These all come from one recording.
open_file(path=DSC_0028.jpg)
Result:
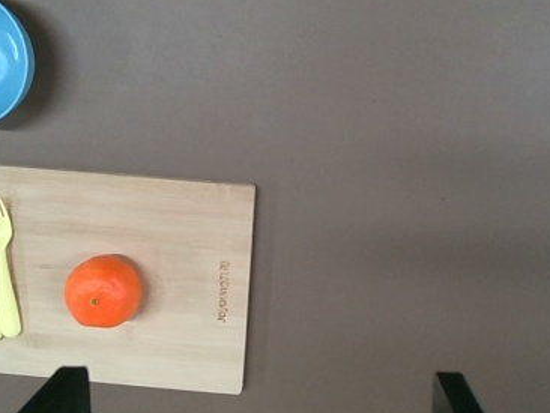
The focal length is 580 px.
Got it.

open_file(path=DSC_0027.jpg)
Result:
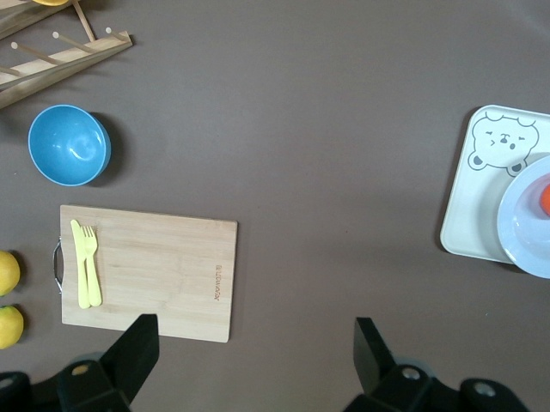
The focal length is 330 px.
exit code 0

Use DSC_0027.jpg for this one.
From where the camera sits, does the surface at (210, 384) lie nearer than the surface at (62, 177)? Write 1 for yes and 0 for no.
0
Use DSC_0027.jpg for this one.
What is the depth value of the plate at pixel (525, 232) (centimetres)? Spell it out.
sixty centimetres
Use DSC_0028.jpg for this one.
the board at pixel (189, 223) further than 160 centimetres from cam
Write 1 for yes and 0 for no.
0
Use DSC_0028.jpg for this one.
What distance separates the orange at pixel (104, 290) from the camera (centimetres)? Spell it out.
fifty-nine centimetres
